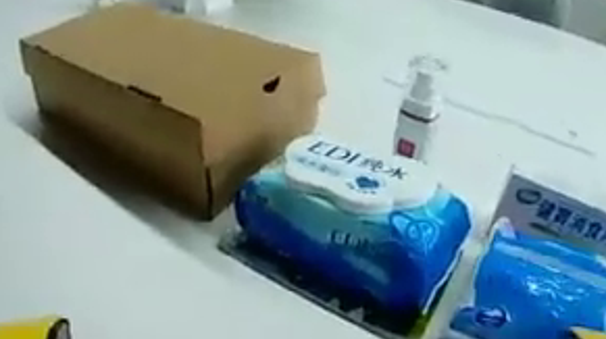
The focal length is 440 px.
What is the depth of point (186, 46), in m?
0.39
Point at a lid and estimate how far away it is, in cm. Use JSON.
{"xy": [361, 181], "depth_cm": 27.5}
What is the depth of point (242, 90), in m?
0.32
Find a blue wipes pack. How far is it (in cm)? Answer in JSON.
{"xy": [365, 223], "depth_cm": 25.7}
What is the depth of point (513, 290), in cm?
22.3
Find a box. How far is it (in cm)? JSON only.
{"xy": [536, 209], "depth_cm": 30.3}
